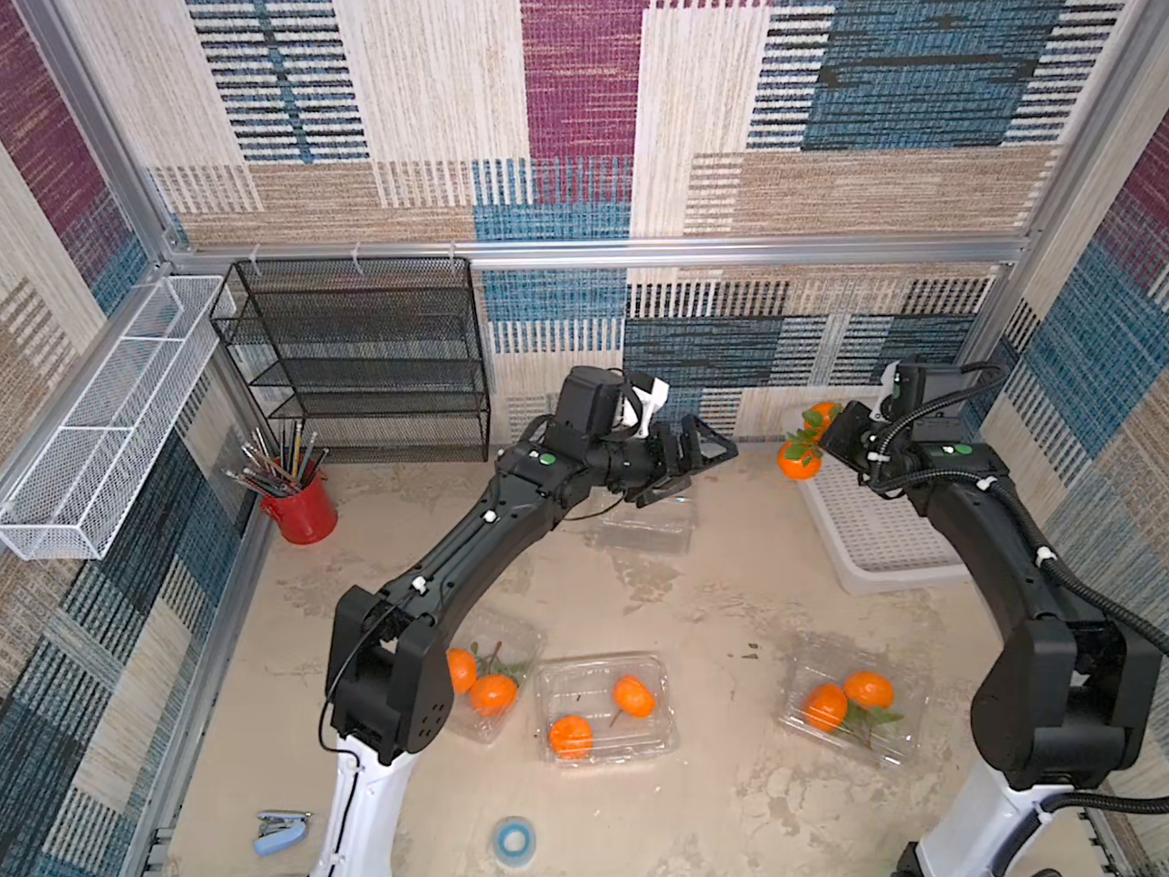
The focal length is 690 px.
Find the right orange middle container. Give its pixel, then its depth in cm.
(630, 691), 88.8 cm
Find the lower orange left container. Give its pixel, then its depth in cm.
(492, 695), 87.7 cm
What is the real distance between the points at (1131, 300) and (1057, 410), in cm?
17.2
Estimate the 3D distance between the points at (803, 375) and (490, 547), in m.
0.771
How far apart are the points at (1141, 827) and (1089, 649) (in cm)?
50.9
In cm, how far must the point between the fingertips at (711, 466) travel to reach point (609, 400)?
19.4
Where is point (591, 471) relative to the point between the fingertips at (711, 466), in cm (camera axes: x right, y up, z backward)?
-14.9, -1.6, 13.6
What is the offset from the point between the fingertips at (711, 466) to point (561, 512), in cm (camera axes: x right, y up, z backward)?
-17.9, -5.7, 15.3
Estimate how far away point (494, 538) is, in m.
0.616
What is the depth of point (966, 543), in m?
0.602
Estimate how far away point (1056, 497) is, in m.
0.951
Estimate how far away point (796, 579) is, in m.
1.037
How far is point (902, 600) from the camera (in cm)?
103.0
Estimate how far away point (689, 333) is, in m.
1.099
